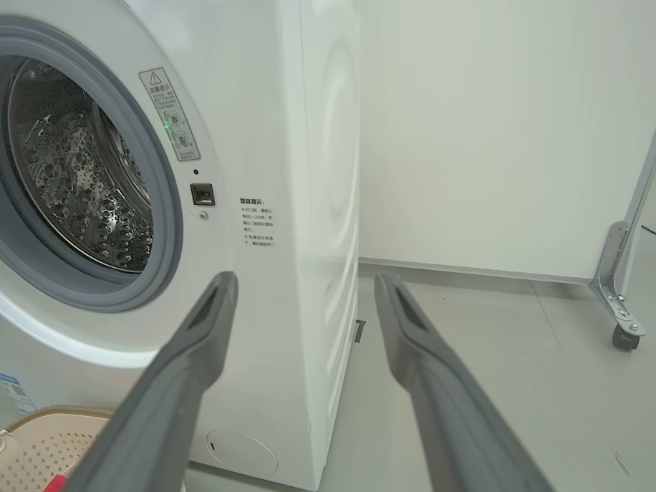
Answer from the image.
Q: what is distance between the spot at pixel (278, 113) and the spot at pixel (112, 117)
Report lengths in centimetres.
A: 16.0 cm
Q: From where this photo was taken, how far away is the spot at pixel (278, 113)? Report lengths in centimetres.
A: 27.4 cm
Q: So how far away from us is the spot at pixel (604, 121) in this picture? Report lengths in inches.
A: 30.2 in
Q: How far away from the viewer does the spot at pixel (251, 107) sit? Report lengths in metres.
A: 0.274 m
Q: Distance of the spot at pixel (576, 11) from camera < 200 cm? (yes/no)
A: yes
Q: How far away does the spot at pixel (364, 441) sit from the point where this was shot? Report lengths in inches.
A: 23.6 in
